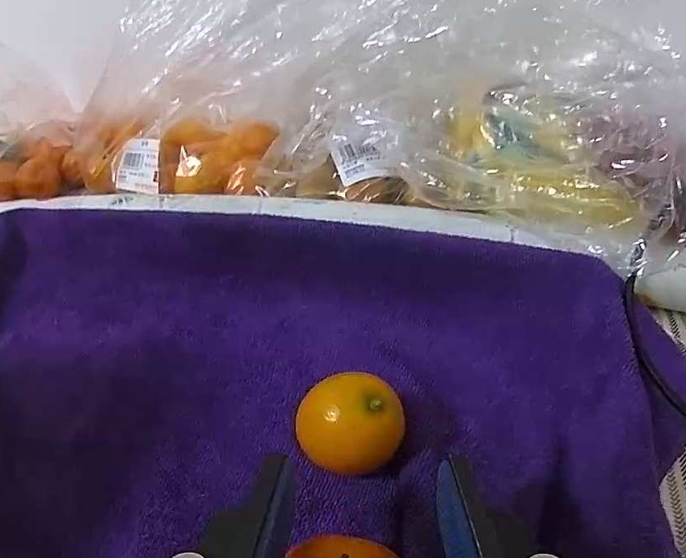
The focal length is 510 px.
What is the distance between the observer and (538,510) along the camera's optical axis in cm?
14.2

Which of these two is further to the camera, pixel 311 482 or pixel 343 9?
pixel 343 9

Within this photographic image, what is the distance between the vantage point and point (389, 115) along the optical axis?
265 millimetres

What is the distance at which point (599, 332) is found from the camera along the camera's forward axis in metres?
0.172

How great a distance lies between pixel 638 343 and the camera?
6.53 inches

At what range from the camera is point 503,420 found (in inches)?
6.84

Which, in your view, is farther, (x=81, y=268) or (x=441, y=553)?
(x=81, y=268)

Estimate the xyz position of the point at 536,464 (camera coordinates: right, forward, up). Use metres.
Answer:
(0.065, 0.156, -0.061)

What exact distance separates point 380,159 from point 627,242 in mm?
134

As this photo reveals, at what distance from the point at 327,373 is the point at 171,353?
0.072 metres

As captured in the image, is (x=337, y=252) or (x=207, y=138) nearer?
(x=337, y=252)

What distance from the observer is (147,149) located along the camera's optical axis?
0.328 meters

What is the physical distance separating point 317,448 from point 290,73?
0.816ft

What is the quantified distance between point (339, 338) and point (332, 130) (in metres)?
0.130

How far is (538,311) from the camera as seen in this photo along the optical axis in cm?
19.7

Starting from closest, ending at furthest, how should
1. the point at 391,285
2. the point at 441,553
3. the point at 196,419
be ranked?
the point at 441,553, the point at 196,419, the point at 391,285

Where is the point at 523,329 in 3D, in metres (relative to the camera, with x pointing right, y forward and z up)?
(0.073, 0.198, -0.019)

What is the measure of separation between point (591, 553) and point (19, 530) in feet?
0.637

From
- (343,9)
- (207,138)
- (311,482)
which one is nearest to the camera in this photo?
(311,482)

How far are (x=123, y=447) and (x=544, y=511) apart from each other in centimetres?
15.3

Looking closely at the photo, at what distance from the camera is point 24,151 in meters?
0.374

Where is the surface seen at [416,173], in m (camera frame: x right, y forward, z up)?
(0.035, 0.246, 0.052)

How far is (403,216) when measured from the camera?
23.7 centimetres
